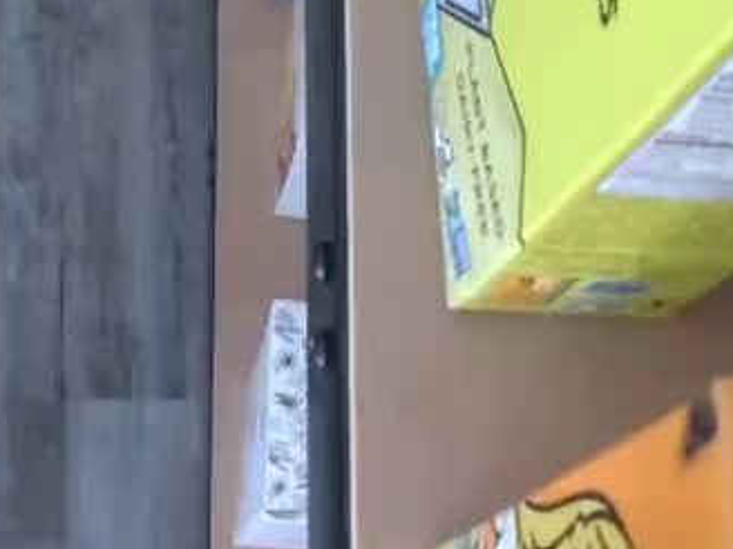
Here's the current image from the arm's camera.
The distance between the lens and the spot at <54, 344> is 0.983 m.
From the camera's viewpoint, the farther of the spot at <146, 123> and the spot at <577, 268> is the spot at <146, 123>.
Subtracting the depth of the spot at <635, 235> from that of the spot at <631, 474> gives -0.087 m.
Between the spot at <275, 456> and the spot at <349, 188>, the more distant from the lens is the spot at <275, 456>.
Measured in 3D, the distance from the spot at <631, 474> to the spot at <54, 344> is 0.878 m.
